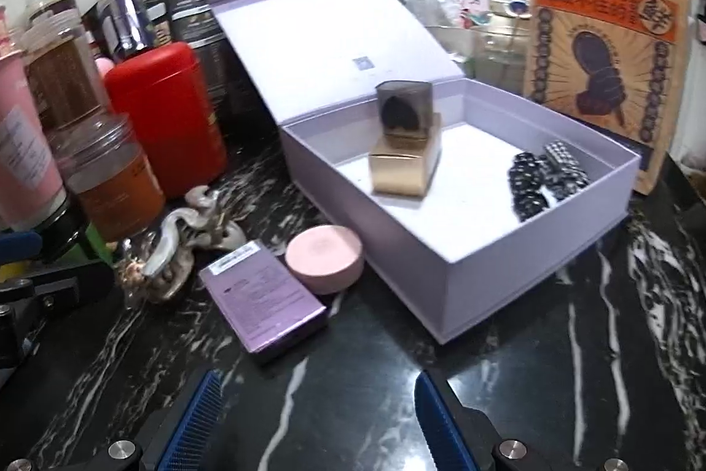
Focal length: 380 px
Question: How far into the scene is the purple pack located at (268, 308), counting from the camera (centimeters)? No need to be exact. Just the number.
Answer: 22

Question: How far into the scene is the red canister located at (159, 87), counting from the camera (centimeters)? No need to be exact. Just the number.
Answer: 30

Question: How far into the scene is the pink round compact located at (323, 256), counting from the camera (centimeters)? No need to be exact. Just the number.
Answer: 24

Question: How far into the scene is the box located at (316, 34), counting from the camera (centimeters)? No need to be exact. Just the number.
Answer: 35

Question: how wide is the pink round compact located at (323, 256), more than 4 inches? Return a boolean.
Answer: false

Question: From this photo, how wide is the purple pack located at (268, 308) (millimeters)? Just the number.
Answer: 49

